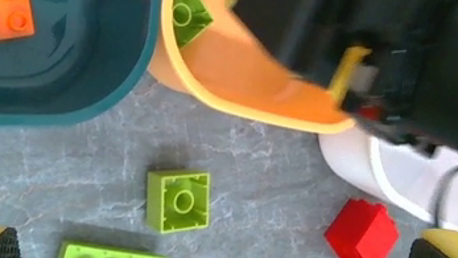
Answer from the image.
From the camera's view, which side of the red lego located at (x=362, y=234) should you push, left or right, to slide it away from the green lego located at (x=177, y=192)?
left

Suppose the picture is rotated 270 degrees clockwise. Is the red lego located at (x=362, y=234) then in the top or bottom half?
top

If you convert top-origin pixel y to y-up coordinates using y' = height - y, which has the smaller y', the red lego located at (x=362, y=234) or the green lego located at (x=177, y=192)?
the red lego

